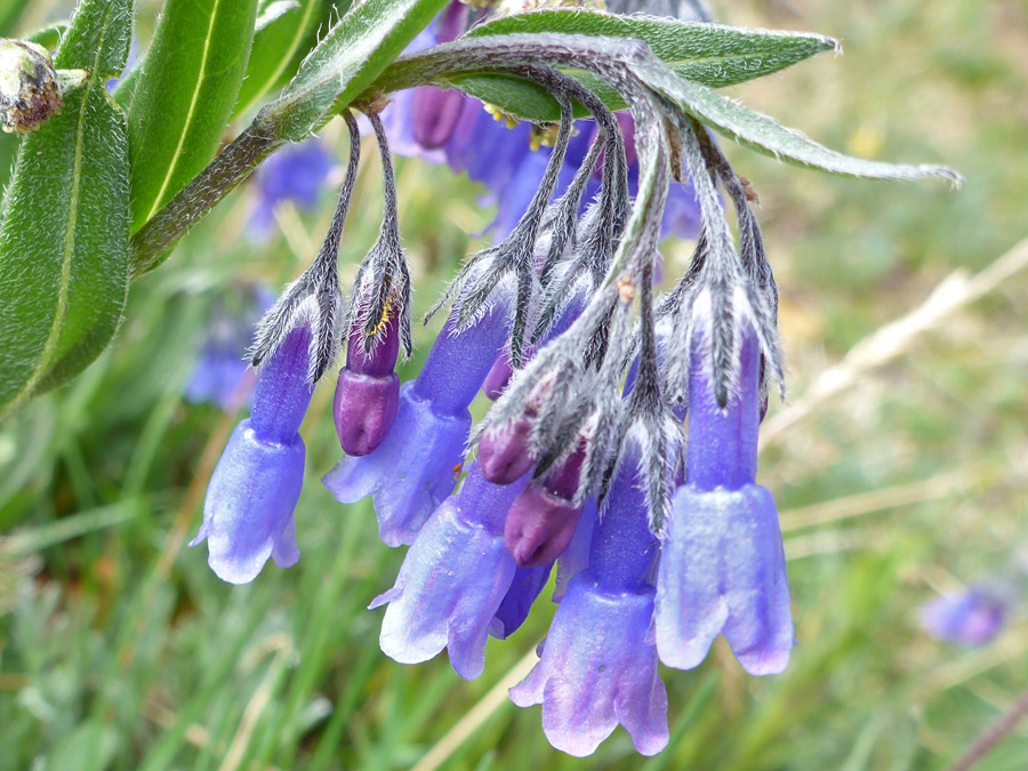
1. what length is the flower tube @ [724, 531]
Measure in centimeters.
1.6 centimetres
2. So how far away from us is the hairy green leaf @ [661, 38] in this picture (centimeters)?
7.5 centimetres
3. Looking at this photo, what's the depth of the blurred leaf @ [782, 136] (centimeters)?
6.7 centimetres
